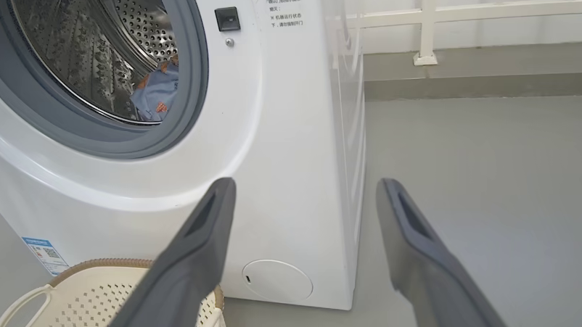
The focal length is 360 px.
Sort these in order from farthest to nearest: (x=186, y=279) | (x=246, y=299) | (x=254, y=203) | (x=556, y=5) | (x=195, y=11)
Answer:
1. (x=556, y=5)
2. (x=246, y=299)
3. (x=254, y=203)
4. (x=195, y=11)
5. (x=186, y=279)

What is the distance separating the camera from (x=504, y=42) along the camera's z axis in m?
1.087

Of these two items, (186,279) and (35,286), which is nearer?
(186,279)

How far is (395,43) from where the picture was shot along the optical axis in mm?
1104

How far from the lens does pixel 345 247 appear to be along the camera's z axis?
0.454 meters

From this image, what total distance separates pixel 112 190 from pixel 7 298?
407 millimetres

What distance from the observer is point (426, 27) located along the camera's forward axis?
3.288 feet

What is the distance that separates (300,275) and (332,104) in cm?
27.0

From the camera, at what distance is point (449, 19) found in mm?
984

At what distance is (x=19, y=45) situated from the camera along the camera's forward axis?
448 millimetres

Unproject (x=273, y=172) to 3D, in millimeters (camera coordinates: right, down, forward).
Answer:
(-20, 11, 400)

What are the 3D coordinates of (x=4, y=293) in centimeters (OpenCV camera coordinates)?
(-55.5, 25.2, 69.9)

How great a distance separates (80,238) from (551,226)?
79.5 cm

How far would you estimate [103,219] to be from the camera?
0.525 m

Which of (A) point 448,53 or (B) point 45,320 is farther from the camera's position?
(A) point 448,53

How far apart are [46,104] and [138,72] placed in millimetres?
277

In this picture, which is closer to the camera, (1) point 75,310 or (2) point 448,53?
(1) point 75,310

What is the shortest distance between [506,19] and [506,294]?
2.878ft

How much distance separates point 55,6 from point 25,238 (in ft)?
1.313

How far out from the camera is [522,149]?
81.7cm

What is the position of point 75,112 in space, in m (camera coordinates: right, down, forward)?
(-0.299, -0.070, 0.488)

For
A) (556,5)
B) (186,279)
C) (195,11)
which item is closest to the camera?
(186,279)

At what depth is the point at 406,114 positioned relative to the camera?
101.6 cm
